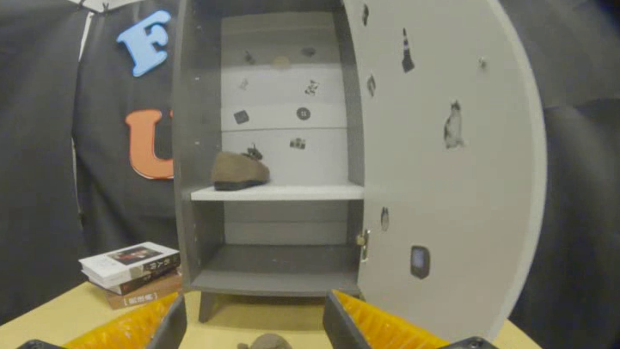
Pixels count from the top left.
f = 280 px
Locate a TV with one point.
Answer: not in the image
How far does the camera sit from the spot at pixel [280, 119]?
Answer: 74.9 cm
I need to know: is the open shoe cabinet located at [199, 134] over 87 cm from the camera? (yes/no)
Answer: no
